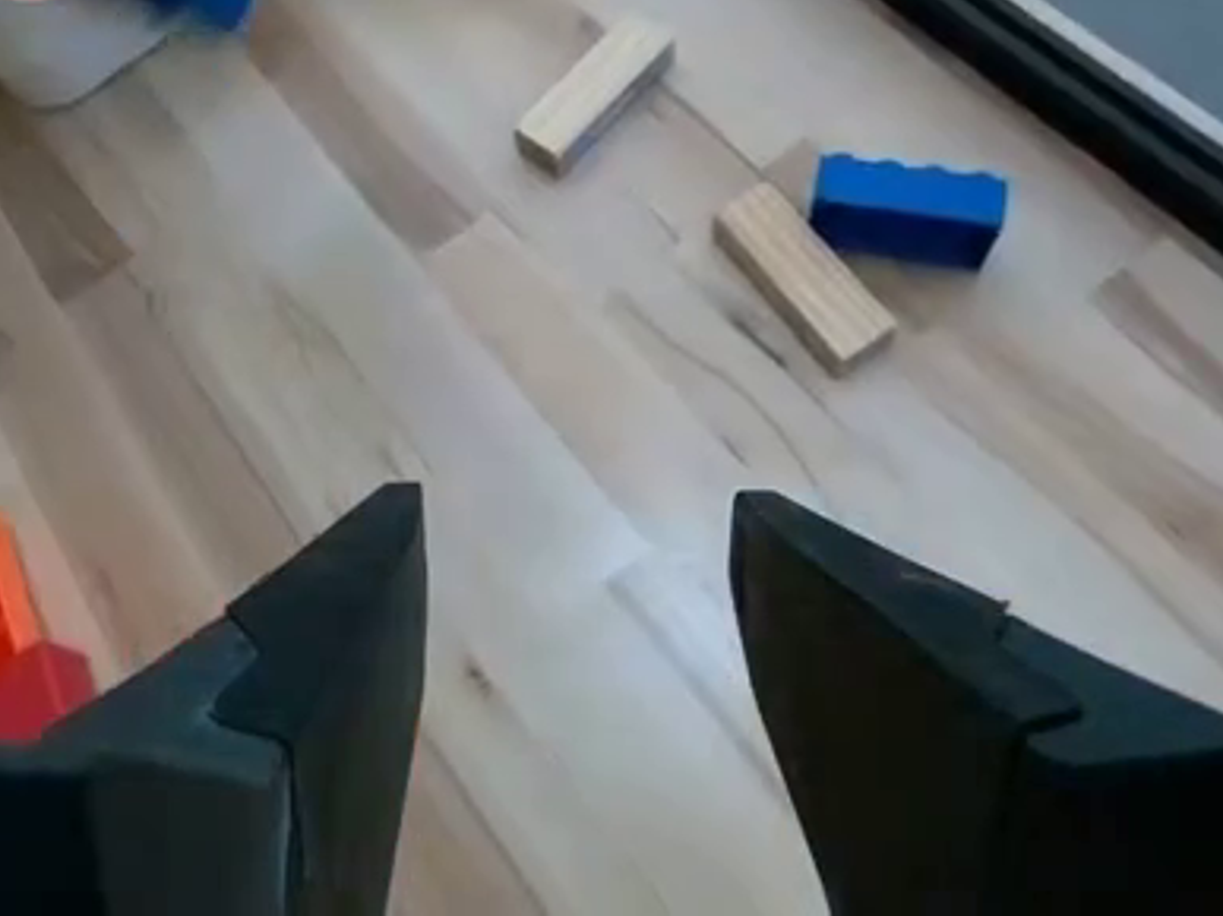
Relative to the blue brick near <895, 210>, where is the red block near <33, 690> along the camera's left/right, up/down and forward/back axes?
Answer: 0.291 m left, then 0.160 m down, then 0.023 m back.
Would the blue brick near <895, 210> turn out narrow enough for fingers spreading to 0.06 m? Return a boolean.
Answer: True
